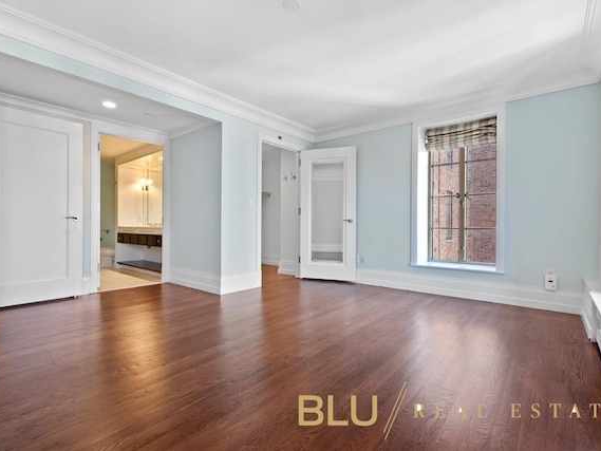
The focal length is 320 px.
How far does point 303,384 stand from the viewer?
181cm

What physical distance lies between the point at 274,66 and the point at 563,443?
11.1ft

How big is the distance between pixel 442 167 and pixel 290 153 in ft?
9.49

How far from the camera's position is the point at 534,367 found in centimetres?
208

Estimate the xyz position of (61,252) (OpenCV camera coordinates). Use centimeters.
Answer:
(-284, 33, 374)

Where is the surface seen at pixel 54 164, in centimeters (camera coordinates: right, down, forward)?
(-289, -72, 369)

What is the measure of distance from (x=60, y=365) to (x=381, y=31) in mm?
3355

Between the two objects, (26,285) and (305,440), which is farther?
(26,285)

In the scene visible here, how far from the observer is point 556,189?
3.47 m

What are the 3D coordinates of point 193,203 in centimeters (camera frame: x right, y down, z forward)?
(-155, -32, 462)

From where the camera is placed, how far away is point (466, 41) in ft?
9.09

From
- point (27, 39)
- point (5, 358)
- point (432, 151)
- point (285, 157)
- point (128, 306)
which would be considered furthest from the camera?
point (285, 157)

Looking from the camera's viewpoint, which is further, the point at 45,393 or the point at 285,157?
the point at 285,157

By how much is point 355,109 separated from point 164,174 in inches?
121

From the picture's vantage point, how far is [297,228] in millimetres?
5719

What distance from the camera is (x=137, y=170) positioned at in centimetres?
719

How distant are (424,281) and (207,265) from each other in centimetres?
294

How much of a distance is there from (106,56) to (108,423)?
9.81 feet

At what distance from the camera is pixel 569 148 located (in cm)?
340

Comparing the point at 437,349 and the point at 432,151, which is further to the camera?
the point at 432,151

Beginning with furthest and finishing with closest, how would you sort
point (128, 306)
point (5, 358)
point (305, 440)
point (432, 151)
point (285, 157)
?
point (285, 157) → point (432, 151) → point (128, 306) → point (5, 358) → point (305, 440)

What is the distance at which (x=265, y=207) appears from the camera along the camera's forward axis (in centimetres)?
765

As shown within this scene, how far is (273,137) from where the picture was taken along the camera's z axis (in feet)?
16.0
